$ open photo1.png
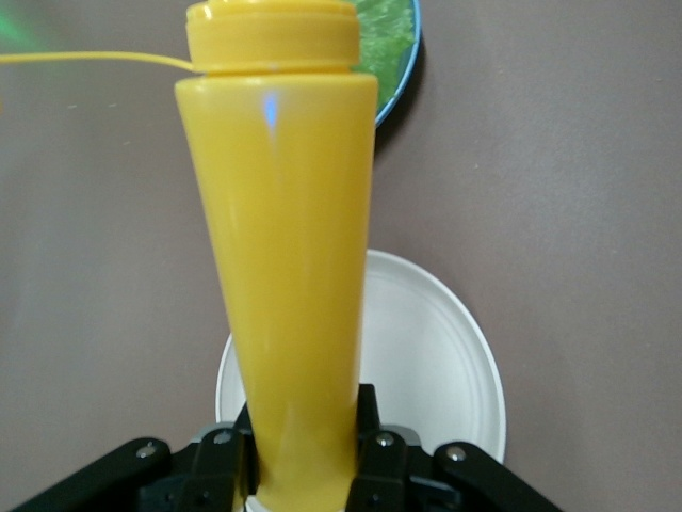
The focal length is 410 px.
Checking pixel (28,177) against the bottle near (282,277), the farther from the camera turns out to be pixel (28,177).
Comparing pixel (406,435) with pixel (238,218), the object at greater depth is pixel (406,435).
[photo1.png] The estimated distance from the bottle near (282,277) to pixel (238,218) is 1.6 cm.
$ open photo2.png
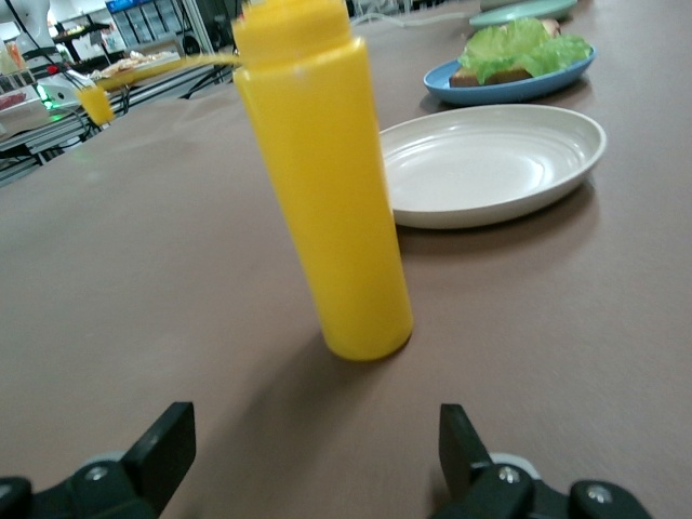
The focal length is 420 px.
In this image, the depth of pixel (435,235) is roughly 27.6 cm.
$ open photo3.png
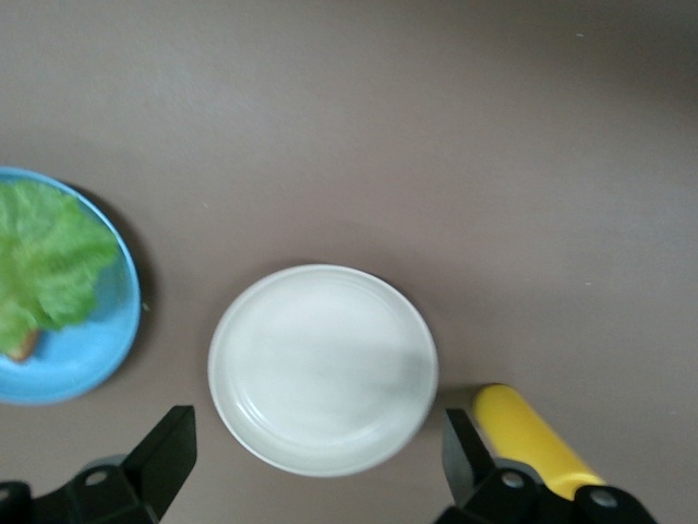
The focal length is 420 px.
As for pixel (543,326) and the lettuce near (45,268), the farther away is pixel (543,326).
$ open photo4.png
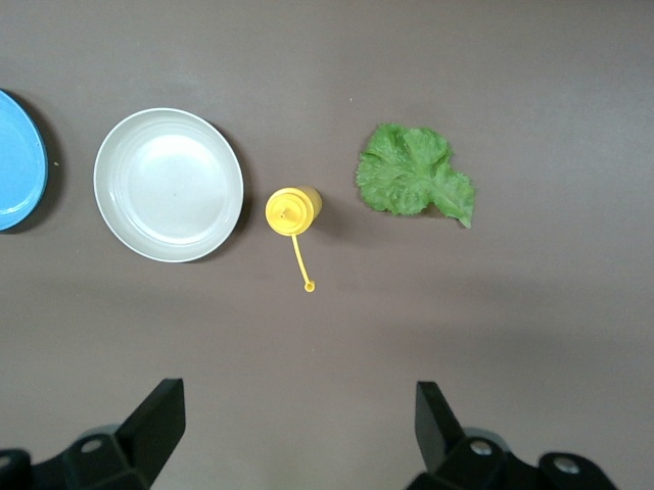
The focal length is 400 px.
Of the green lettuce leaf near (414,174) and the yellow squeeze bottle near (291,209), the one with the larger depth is the green lettuce leaf.
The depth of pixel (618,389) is 54.8 cm.
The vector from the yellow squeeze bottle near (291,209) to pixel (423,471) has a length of 46.6 cm.
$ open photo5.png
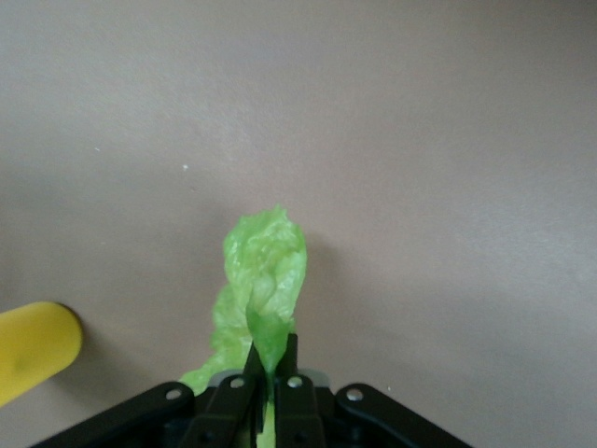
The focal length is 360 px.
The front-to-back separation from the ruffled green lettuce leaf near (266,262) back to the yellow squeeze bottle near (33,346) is 5.7 cm.
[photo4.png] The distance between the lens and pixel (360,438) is 58.7 cm.
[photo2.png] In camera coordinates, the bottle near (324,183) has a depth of 14.5 cm.
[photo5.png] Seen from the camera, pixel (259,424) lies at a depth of 12.4 cm.
